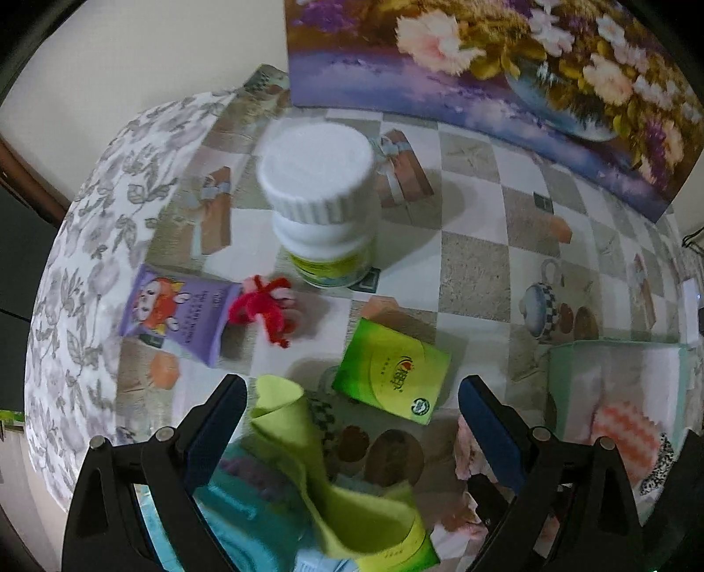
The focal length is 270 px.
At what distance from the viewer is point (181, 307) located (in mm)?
167

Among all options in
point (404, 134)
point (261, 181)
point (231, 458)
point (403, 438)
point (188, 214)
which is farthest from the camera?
point (404, 134)

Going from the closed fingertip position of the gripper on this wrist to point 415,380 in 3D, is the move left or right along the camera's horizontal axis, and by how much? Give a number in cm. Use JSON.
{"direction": "right", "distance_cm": 3.8}

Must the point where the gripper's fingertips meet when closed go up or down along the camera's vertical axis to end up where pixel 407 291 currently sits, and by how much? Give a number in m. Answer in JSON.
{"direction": "up", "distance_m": 0.042}

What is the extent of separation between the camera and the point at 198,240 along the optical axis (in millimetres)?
204

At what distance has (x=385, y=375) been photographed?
15.3cm

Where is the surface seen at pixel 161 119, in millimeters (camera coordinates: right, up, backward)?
(-301, 291, -275)

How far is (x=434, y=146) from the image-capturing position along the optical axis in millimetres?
230

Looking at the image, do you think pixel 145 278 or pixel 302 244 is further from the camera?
pixel 145 278

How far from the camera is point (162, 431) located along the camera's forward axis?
0.210 feet

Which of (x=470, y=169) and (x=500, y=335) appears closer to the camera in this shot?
(x=500, y=335)

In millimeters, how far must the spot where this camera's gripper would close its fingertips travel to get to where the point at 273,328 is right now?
60

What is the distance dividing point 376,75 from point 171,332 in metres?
0.304

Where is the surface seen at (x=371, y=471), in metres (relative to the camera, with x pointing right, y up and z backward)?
(0.014, -0.116, -0.159)

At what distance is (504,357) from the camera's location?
0.177 m

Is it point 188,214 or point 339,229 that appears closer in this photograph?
point 339,229

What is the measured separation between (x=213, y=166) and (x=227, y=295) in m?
0.145

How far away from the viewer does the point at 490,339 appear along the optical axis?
0.592ft

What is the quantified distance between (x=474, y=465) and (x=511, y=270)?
15.2 cm

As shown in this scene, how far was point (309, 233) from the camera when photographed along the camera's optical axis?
0.393 ft

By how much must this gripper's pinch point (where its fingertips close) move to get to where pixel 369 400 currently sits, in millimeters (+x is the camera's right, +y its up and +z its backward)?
(11, -23, -20)

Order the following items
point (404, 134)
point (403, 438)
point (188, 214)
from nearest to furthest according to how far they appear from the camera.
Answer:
point (403, 438)
point (188, 214)
point (404, 134)

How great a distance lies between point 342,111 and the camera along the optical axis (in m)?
0.249

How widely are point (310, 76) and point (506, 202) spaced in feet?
0.797

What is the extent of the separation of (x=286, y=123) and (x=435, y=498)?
37.6cm

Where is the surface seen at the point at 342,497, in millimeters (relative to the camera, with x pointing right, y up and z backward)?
(-4, -94, -105)

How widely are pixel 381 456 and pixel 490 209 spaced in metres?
0.221
